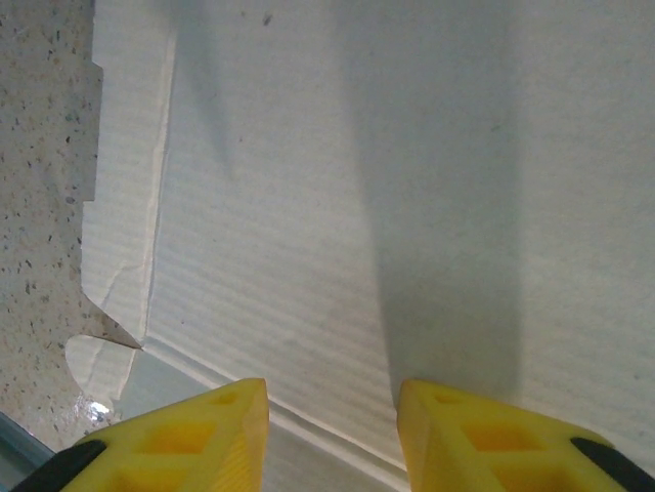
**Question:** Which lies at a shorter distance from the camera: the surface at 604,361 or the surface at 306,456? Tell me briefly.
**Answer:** The surface at 604,361 is closer.

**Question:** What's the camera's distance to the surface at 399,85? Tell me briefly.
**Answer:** 0.084 meters from the camera.

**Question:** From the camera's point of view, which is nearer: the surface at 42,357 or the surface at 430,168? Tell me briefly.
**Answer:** The surface at 430,168 is closest.

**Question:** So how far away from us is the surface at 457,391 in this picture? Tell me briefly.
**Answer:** Depth: 0.082 meters.

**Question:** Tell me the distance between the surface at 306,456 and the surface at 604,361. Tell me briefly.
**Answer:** approx 0.077 meters

